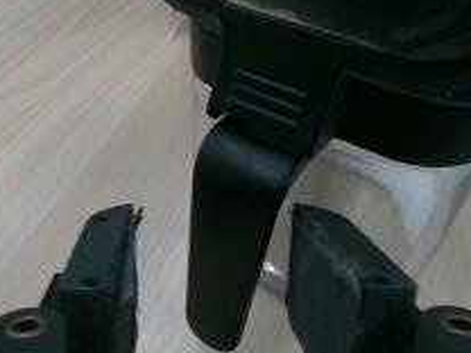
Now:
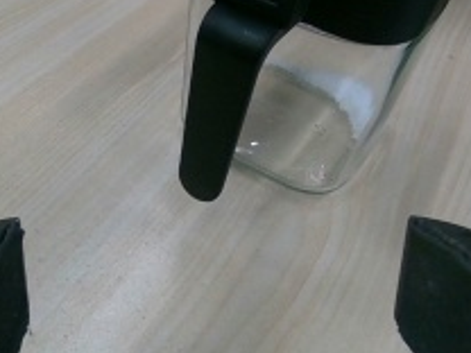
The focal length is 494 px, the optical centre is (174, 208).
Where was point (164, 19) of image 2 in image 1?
[169, 115]
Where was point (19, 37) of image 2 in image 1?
[7, 169]
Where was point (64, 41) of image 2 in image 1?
[62, 165]
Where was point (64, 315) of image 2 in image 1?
out of view
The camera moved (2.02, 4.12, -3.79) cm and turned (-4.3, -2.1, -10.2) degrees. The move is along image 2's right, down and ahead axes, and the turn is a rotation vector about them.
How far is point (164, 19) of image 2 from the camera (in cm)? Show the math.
In image 1: (169, 115)
Lens distortion: small
With the camera's turn undone = (169, 115) rotated by (4.3, 2.1, 10.2) degrees = (207, 78)
Disparity in y = 78 - 19 = 59 px
Pixels from centre = 78 - 208 = -130 px
Depth = (focal length * move down - pixels from centre * move ahead) / disparity = (494 * 4.12 - (-130) * (-3.79)) / 59 = (2035.28 - 492.7) / 59 = 1542.58 / 59 = 26.1 cm
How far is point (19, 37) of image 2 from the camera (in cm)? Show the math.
In image 1: (7, 169)
Lens distortion: small
With the camera's turn undone = (7, 169) rotated by (4.3, 2.1, 10.2) degrees = (38, 105)
Disparity in y = 105 - 37 = 68 px
Pixels from centre = 105 - 208 = -103 px
Depth = (focal length * move down - pixels from centre * move ahead) / disparity = (494 * 4.12 - (-103) * (-3.79)) / 68 = (2035.28 - 390.37) / 68 = 1644.91 / 68 = 24.2 cm
